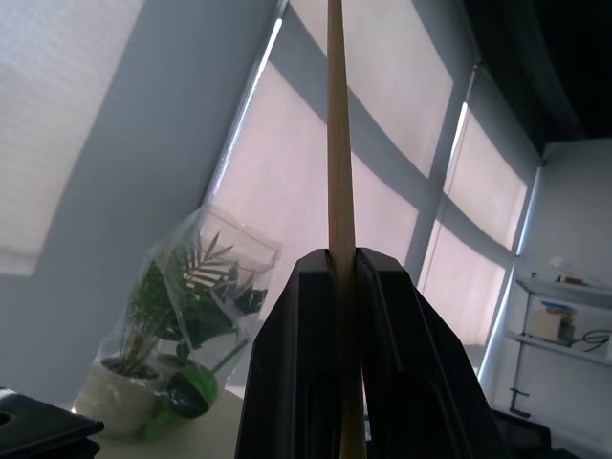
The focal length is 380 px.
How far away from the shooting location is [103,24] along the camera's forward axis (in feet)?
2.395

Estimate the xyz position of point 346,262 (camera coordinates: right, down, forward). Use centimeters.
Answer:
(1.0, 0.8, 9.1)

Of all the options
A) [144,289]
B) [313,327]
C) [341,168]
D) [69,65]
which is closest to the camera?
[313,327]

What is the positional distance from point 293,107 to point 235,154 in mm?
250

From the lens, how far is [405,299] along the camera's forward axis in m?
0.070

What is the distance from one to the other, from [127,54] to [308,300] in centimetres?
87.1

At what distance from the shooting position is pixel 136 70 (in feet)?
2.553

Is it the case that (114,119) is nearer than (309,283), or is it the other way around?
(309,283)

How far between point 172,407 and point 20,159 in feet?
1.680

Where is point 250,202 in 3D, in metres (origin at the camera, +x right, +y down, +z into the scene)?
(-0.158, -0.077, 1.058)

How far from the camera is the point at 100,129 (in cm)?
74.1

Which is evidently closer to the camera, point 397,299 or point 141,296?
point 397,299

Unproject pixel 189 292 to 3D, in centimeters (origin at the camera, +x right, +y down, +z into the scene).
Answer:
(-15.3, 8.2, 49.4)

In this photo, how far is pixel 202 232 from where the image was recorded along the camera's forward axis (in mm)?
544

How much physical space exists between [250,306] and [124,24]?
0.634 m

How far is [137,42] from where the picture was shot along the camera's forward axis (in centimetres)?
77.6

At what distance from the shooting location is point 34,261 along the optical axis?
2.203 feet

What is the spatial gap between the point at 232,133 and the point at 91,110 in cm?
33.9

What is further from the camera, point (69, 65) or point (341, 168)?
point (69, 65)

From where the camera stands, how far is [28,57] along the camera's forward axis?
2.132ft

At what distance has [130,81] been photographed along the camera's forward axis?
0.772 m

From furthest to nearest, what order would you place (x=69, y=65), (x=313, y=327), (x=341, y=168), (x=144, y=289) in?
(x=69, y=65)
(x=144, y=289)
(x=341, y=168)
(x=313, y=327)
